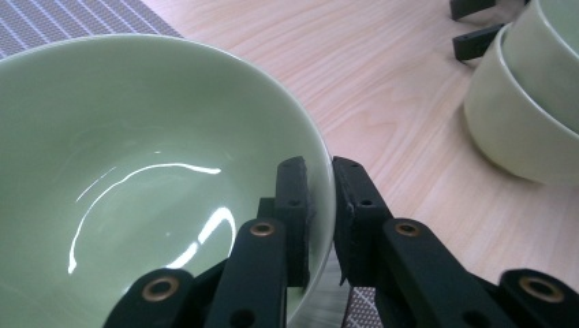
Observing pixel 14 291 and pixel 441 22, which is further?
pixel 441 22

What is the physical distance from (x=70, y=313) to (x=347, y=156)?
0.528 feet

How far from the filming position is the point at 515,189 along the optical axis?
210 millimetres

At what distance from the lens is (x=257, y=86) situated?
124 mm

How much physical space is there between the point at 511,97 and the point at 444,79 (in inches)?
3.93

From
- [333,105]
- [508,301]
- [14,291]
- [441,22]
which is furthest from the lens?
[441,22]

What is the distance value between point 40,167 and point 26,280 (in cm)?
4.2

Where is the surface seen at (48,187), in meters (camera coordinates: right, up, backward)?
(-0.100, -0.010, -0.122)

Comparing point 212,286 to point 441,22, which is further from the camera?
point 441,22

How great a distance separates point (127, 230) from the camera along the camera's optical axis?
144 millimetres

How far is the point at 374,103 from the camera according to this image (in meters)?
0.228

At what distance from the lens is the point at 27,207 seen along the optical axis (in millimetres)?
113

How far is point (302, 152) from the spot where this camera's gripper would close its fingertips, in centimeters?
1.2

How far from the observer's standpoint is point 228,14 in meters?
0.252

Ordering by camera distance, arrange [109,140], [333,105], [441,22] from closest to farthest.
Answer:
1. [109,140]
2. [333,105]
3. [441,22]

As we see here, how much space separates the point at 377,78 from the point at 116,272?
8.78 inches

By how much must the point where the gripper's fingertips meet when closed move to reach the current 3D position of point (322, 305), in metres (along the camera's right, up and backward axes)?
(0.006, -0.064, -0.033)

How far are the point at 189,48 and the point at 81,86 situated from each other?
4.4 cm

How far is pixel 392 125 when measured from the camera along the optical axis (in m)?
0.220

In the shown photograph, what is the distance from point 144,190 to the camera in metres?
0.159

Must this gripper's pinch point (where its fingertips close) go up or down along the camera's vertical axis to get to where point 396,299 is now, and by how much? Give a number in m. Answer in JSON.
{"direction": "down", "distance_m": 0.024}

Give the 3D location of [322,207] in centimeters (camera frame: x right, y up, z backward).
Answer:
(1.0, -1.3, -8.9)

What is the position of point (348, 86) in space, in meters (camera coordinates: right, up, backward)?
(0.047, 0.060, -0.233)

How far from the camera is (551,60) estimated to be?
0.490 ft

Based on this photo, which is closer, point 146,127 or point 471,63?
point 146,127

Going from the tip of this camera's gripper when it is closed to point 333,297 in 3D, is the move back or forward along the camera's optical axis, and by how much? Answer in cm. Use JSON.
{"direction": "forward", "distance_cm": 3.6}

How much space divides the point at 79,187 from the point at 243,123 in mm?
83
